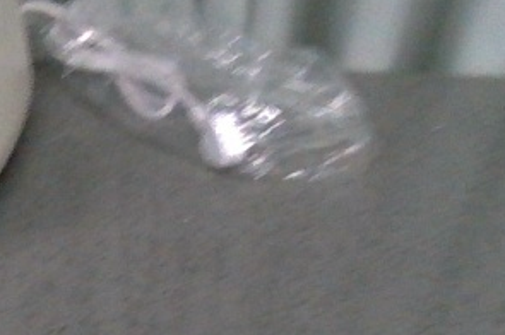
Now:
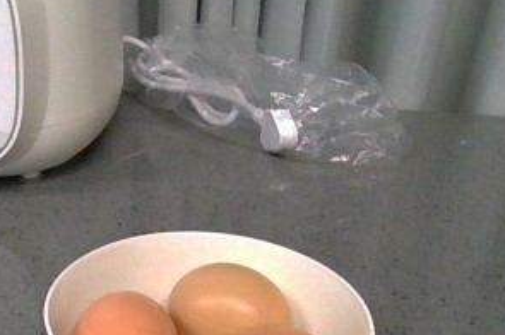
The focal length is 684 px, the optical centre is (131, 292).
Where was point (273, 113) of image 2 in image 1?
[215, 119]
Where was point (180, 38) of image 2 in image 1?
[102, 5]
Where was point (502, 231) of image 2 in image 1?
[484, 288]
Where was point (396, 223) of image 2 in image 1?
[361, 282]
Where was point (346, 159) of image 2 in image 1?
[302, 176]
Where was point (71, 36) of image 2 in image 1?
out of view
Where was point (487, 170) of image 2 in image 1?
[465, 175]
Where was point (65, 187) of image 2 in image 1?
out of view
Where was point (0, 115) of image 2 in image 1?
out of view
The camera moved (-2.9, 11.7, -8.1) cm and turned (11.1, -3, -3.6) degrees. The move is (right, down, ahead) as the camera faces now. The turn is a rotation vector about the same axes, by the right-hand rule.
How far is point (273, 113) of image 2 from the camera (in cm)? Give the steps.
In image 1: (215, 119)
Lens distortion: small
With the camera's turn undone = (215, 119) rotated by (-11.1, 3, 3.6) degrees = (255, 261)
Parallax in y = 261 − 113 = 148 px
Pixels from centre = 261 − 292 = -31 px
Depth = (focal length × move down − pixels from centre × move ahead) / parallax = (684 × 11.7 − (-31) × (-8.1)) / 148 = (8002.8 − 251.1) / 148 = 7751.7 / 148 = 52.4 cm
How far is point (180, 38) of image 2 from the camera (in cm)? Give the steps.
In image 1: (102, 5)
Lens distortion: small
With the camera's turn undone = (102, 5) rotated by (-11.1, 3, 3.6) degrees = (152, 151)
Parallax in y = 151 − 38 = 113 px
Pixels from centre = 151 − 292 = -141 px
Depth = (focal length × move down − pixels from centre × move ahead) / parallax = (684 × 11.7 − (-141) × (-8.1)) / 113 = (8002.8 − 1142.1) / 113 = 6860.7 / 113 = 60.7 cm
